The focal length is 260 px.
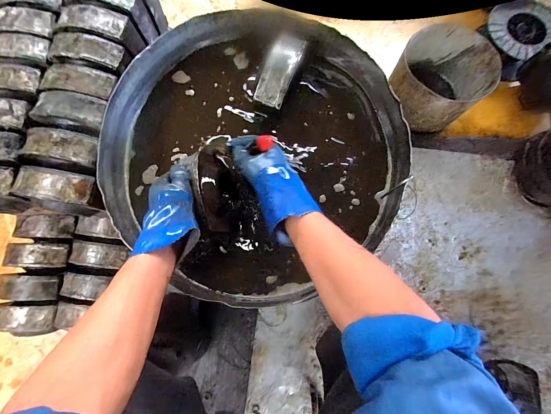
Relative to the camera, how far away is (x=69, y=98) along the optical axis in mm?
527

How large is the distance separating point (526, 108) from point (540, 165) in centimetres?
19.3

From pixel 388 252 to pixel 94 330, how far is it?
796mm

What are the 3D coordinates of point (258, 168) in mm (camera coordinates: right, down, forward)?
(-26, -61, 409)

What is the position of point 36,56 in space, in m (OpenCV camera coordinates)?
(-0.514, -0.323, 0.558)

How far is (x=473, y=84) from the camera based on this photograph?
2.720ft

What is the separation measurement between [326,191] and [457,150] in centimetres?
62.3

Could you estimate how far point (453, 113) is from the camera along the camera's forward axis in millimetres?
792

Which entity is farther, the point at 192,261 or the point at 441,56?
the point at 441,56

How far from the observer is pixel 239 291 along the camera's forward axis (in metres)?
0.50

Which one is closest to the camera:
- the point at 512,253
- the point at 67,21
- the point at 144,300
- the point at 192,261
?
the point at 144,300

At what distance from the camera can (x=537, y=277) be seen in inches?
33.65

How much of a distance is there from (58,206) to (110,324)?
1.167 feet

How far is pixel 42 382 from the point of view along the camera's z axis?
9.43 inches

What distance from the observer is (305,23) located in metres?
0.53

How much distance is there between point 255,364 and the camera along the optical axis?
758 mm

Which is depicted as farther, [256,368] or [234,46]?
[256,368]

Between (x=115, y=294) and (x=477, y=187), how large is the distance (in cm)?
105.4

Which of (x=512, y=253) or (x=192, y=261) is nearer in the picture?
(x=192, y=261)

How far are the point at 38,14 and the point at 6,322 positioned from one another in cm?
71.9

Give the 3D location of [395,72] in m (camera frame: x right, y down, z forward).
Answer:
(0.388, -0.435, 0.842)

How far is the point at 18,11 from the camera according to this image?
55.7 cm

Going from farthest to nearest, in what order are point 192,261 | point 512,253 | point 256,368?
point 512,253 → point 256,368 → point 192,261
